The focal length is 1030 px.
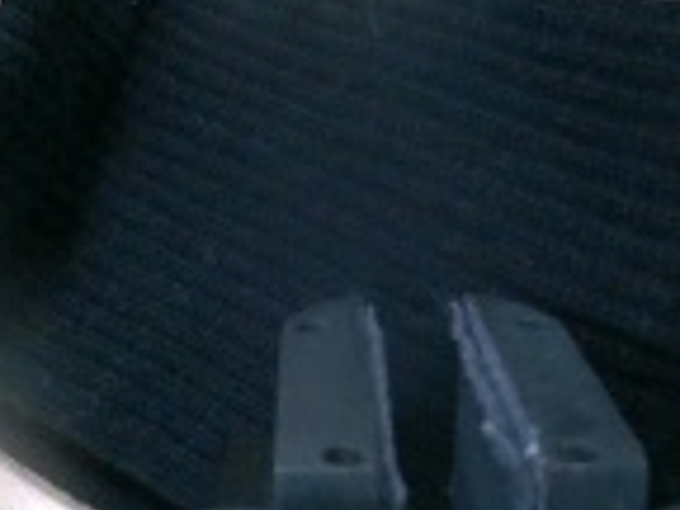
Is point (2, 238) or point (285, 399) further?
point (2, 238)

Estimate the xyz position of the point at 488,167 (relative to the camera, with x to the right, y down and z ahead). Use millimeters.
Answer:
(15, -9, 107)

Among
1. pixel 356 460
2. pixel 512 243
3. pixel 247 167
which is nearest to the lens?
pixel 356 460

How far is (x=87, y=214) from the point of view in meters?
0.136

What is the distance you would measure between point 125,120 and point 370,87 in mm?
37

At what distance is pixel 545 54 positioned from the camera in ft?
0.355

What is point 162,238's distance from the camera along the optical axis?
0.414 feet

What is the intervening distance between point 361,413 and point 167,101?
68 millimetres

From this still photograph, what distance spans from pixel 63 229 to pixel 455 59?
5.7cm

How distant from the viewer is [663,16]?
0.333ft

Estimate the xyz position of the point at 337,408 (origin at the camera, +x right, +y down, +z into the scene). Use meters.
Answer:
(0.000, 0.012, 0.080)

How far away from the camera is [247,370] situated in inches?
4.36

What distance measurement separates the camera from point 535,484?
71mm

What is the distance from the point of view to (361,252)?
0.111 meters

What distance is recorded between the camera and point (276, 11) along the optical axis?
13.2 cm

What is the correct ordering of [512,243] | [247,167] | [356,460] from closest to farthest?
1. [356,460]
2. [512,243]
3. [247,167]

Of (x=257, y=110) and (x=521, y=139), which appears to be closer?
(x=521, y=139)

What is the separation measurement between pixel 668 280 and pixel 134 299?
63 millimetres

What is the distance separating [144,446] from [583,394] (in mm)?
55

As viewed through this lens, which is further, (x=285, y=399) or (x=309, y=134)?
(x=309, y=134)

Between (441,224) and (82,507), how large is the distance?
0.063 meters

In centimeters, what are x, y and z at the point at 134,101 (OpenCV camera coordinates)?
(-2.7, -2.0, 13.8)

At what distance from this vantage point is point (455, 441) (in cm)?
9.2
